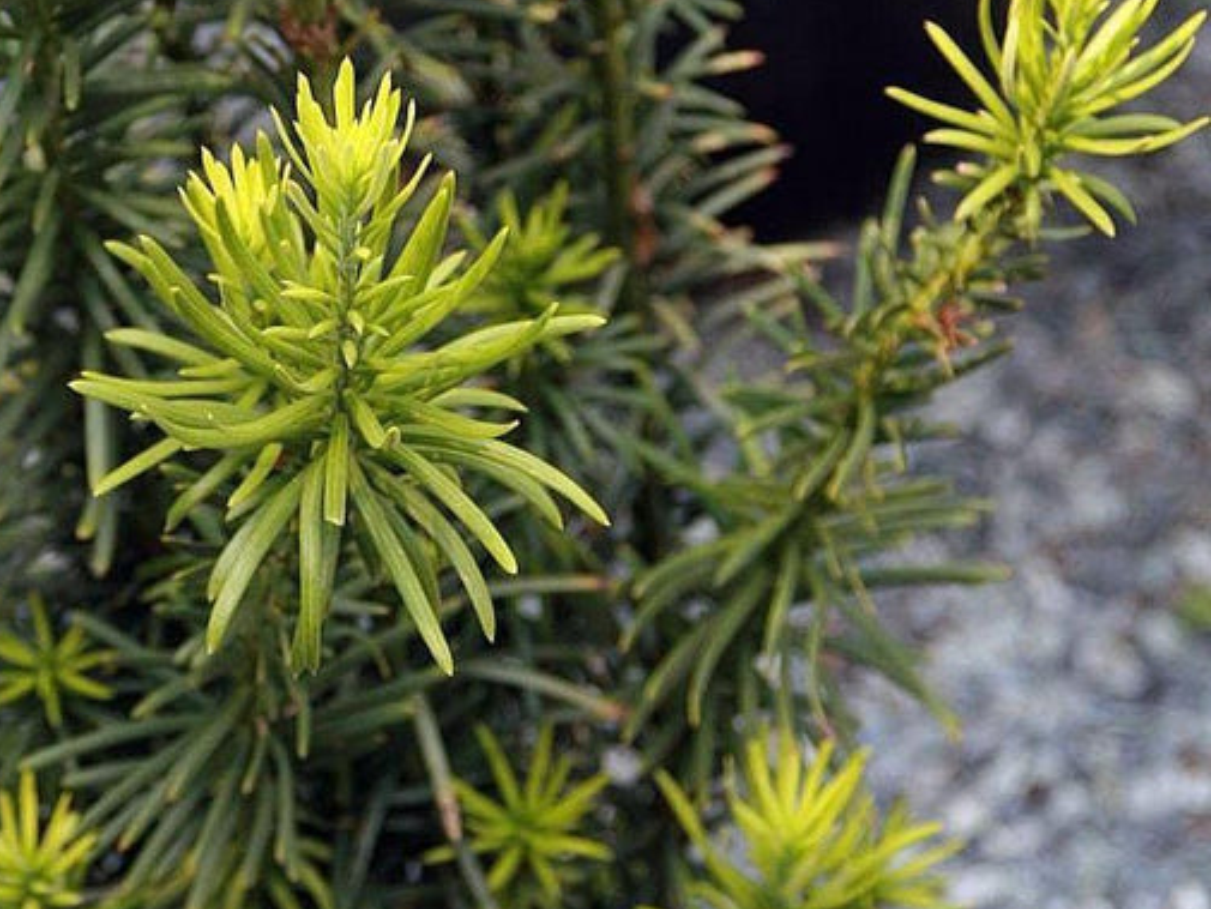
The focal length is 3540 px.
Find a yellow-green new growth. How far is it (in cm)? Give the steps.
Location: (334, 372)
Edges: (300, 85), (444, 665)
Size in the image = sqrt((444 - 300)**2 + (665 - 85)**2) = 598 px
True size ~ 8.2 cm
Distance = focal length * true size / size in the image = 3540 * 8.2 / 598 = 48.5 cm
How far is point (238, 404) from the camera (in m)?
0.488
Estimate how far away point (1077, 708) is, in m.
1.067
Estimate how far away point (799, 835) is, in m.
0.603
